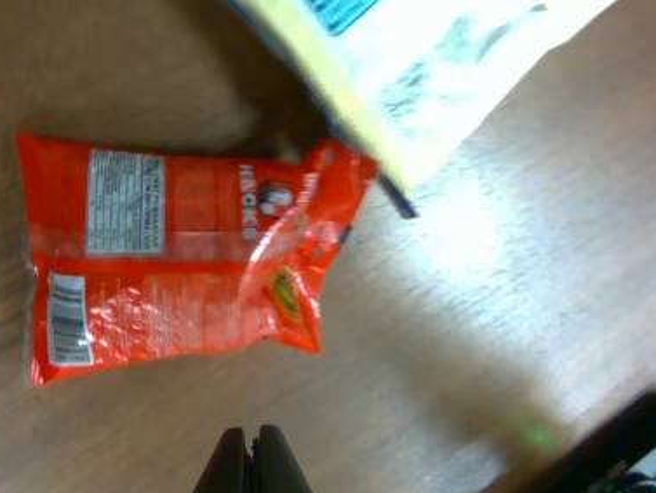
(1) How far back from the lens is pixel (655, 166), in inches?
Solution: Roughly 15.8 in.
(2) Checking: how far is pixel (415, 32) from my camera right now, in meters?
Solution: Roughly 0.254 m.
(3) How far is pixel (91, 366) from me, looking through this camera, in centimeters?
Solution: Roughly 23.5 cm.
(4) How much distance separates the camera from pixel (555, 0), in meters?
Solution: Roughly 0.290 m.
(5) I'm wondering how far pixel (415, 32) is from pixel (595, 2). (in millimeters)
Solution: Roughly 111 mm.
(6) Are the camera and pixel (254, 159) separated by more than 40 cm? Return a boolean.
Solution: False
